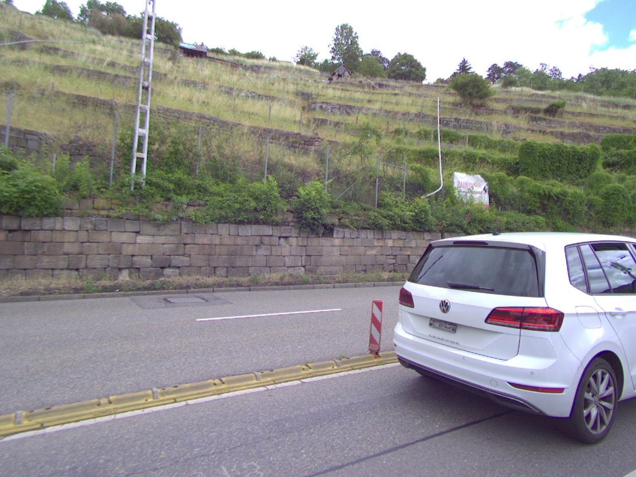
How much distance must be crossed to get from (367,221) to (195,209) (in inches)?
234

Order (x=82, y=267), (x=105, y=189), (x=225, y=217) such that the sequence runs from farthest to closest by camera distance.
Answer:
1. (x=225, y=217)
2. (x=105, y=189)
3. (x=82, y=267)

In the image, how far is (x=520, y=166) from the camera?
23019 millimetres

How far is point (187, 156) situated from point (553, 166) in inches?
813

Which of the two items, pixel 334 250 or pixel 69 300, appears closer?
pixel 69 300

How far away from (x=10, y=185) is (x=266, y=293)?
6.04 meters

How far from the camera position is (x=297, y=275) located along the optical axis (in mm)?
11945

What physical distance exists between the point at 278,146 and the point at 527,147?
1573cm

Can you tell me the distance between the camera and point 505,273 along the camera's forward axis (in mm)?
2854

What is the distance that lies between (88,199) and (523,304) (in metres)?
9.86

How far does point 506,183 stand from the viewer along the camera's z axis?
19081mm

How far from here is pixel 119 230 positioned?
9.64 m

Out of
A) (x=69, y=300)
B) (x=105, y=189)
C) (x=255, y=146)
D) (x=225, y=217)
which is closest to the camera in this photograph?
(x=69, y=300)

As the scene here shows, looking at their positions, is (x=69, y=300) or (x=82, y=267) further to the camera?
(x=82, y=267)

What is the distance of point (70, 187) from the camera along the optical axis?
9.80 m

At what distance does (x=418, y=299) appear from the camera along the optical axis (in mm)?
2856

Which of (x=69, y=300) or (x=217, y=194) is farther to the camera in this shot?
(x=217, y=194)

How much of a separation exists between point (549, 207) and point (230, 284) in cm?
1600

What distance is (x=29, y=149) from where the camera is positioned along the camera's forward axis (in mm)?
10942

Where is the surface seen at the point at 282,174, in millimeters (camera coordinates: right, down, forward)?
(-1229, -2121, 13863)

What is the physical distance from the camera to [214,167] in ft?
40.8

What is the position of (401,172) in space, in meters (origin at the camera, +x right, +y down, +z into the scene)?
(3.74, -2.88, 18.49)

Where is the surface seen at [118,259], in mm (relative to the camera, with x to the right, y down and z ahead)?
(-4928, 492, 9679)
